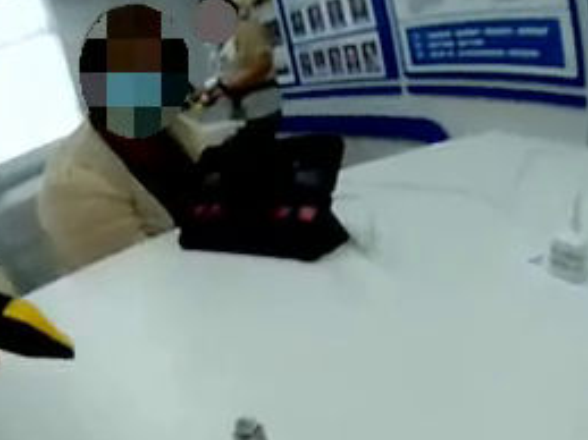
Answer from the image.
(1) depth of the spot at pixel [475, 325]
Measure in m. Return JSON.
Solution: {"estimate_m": 0.345}
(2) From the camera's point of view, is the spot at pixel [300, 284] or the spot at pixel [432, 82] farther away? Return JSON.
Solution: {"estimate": "spot at pixel [432, 82]"}
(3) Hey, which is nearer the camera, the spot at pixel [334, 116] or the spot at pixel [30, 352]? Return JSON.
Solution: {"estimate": "spot at pixel [30, 352]"}
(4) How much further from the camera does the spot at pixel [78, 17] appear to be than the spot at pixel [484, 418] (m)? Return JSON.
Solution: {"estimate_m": 3.614}
